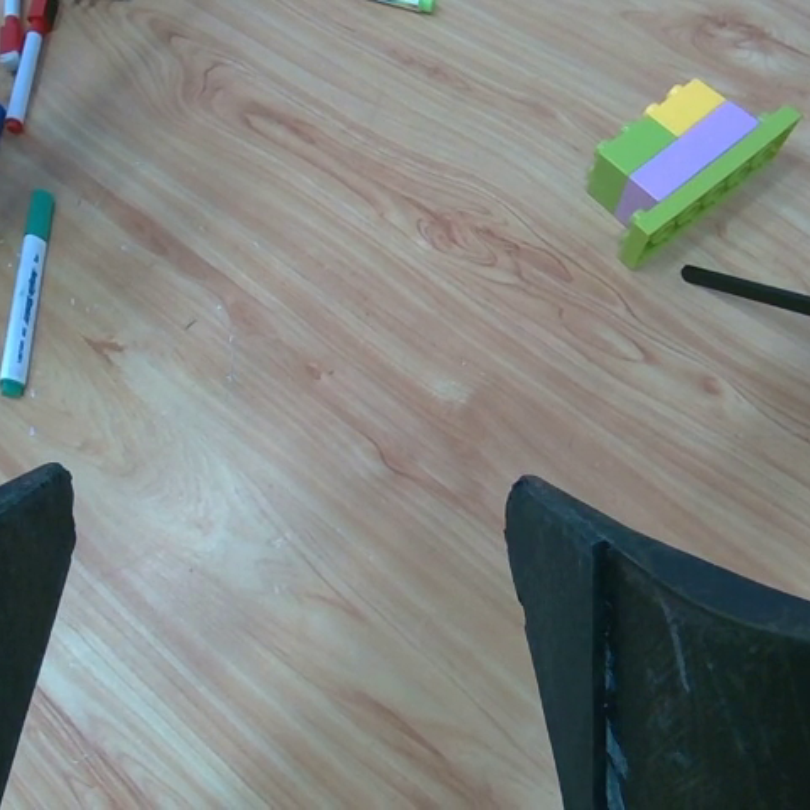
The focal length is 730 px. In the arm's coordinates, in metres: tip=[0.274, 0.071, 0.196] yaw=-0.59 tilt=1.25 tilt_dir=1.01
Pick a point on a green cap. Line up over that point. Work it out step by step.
Green cap: at (43, 203)
Where the gripper would land: (349, 592)
Error right in the picture ~ -0.170 m
Error up in the picture ~ 0.216 m
Picture right, in the arm's axes = (cos(yaw), sin(yaw)) = (cos(-0.59), sin(-0.59)) = (0.831, -0.556)
Picture up, in the arm's axes = (-sin(yaw), cos(yaw)) = (0.556, 0.831)
Move = error right * picture right + error up * picture up = -0.170 * (0.831, -0.556) + 0.216 * (0.556, 0.831) = (-0.021, 0.274) m
New position = tip + move = (0.274, 0.071) + (-0.021, 0.274) = (0.253, 0.345) m
Distance to move = sqrt((-0.021)**2 + 0.274**2) = 0.275 m
Already lined up (within 0.02 m)? 0.275 >= 0.02, so no
